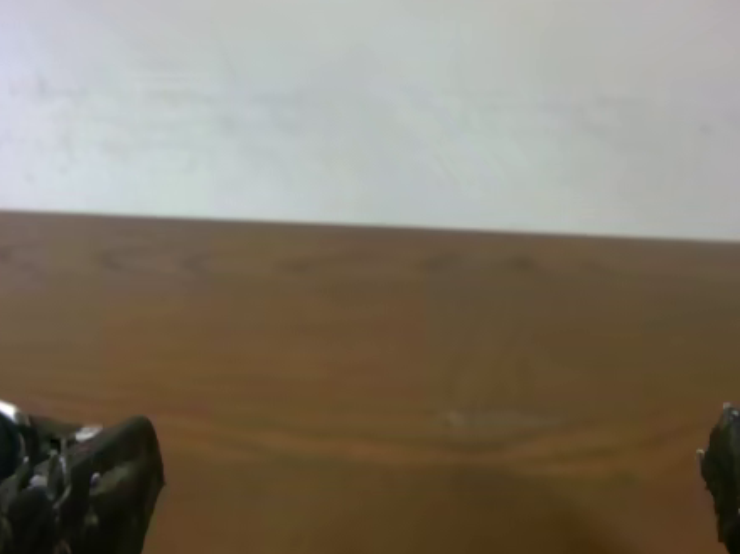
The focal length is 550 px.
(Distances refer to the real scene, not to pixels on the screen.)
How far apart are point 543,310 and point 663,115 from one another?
25.4 centimetres

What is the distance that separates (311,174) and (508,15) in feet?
0.86

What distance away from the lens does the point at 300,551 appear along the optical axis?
28.8cm

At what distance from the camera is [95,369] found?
424 millimetres

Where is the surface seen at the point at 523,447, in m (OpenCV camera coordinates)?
(0.098, 0.109, 0.343)

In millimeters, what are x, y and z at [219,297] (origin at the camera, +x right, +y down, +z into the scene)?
(-135, 18, 512)

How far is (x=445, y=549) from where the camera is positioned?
11.19 inches

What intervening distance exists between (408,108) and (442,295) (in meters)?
0.20

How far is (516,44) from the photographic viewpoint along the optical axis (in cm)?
52.5

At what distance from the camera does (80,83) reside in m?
0.60

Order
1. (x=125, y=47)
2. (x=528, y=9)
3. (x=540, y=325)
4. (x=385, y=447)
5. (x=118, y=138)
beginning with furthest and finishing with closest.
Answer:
(x=118, y=138) > (x=125, y=47) > (x=528, y=9) > (x=540, y=325) > (x=385, y=447)

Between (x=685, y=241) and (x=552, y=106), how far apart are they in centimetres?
22.5

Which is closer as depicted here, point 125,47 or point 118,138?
point 125,47

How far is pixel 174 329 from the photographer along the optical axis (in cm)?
46.8

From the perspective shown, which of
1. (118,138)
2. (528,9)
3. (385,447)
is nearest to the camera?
(385,447)

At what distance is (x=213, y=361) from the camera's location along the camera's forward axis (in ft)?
1.41

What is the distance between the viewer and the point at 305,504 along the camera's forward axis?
313mm

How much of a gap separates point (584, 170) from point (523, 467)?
1.205 ft

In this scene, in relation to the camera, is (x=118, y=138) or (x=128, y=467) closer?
(x=128, y=467)

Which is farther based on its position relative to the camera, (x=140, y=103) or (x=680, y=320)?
(x=140, y=103)

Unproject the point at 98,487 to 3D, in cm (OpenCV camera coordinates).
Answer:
(-3.9, 3.0, 8.2)

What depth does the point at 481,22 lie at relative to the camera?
0.52 m

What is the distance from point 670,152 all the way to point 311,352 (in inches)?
16.93
